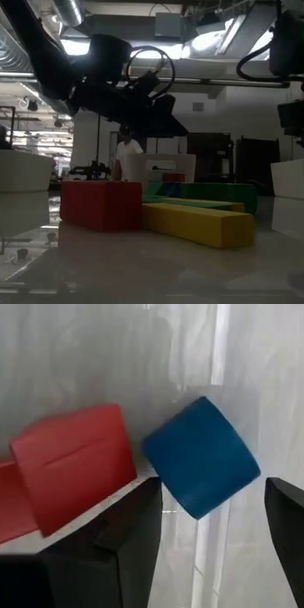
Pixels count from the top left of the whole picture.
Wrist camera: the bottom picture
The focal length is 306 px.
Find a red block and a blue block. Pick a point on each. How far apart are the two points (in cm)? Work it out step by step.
Red block: pixel (76, 463), depth ≈ 9.9 cm
Blue block: pixel (201, 467), depth ≈ 10.0 cm
Gap across the image ≈ 4.1 cm
Depth gap = 10.0 − 9.9 = 0.1 cm
Total distance = √(gap across the image² + depth gap²) = √(4.1² + 0.1²) = 4.1 cm
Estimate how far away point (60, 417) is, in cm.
10.5
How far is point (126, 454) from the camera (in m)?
0.111
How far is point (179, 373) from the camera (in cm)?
11.4
